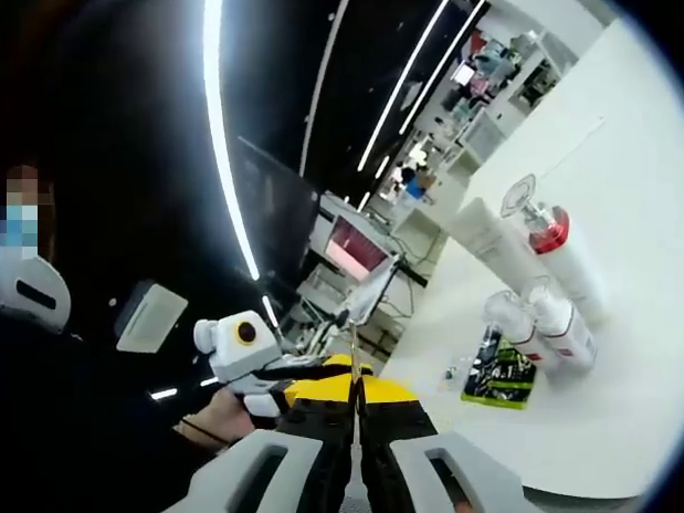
I need the actual distance from the point at (267, 445) to the point at (180, 238), not the on-screen one. [feet] Roughly is fine. Reply in plain English.
10 feet

I need the actual distance from the point at (391, 394) to the point at (308, 114), not the on-screen one. [feet] Roughly is fine. Reply in plain English.
12 feet

I need the actual distance from the point at (288, 153) to the point at (214, 187), not the on-screen one. [feet] Roughly is fine. Reply in plain English.
5 feet

which is deeper the point at (214, 187) or the point at (267, 445)
Reply in plain English.
Farther: the point at (214, 187)

Okay, the point at (391, 394) versus the point at (308, 114): which one's closer to the camera? Reply in plain English.
The point at (391, 394).

Is the point at (180, 238) nearer to the camera than the point at (288, 153), or the other way round? Reply in plain English.
The point at (180, 238) is closest.

